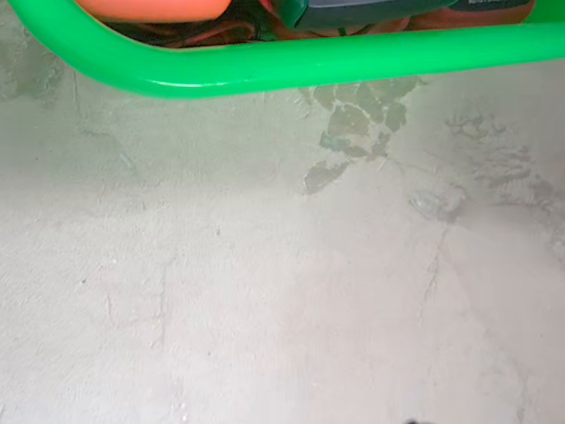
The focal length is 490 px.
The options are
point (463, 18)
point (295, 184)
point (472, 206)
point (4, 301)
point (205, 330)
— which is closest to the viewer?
point (4, 301)

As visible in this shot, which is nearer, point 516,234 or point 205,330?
point 205,330

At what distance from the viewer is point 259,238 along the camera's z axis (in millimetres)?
271

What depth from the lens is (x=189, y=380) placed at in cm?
24.3

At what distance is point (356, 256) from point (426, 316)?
0.185ft

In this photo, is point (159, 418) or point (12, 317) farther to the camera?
point (159, 418)

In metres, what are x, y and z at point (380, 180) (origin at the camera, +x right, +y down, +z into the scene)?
(0.055, -0.019, 0.317)

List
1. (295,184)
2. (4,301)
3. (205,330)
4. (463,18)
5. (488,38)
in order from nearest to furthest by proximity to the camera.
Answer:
(4,301), (488,38), (205,330), (295,184), (463,18)

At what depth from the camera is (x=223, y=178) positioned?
0.264 metres

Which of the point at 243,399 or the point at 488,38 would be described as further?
the point at 243,399

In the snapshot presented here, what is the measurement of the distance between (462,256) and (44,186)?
254 mm

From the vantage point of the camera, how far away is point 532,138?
1.275 ft

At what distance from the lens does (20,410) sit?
0.203 metres

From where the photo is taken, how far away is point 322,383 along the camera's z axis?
0.921 ft

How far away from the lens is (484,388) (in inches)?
13.25

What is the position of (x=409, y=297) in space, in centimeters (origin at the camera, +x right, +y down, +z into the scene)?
(6.9, 4.5, 31.7)

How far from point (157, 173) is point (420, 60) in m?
0.129

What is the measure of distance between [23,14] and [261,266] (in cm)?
17.1

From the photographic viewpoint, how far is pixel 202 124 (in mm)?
262

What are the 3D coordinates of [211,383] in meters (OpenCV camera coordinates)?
(-0.037, 0.079, 0.249)

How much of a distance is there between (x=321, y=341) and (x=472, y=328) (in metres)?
0.107

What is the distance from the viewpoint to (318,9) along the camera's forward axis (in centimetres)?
19.6

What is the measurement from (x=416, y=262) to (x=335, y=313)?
2.54 inches
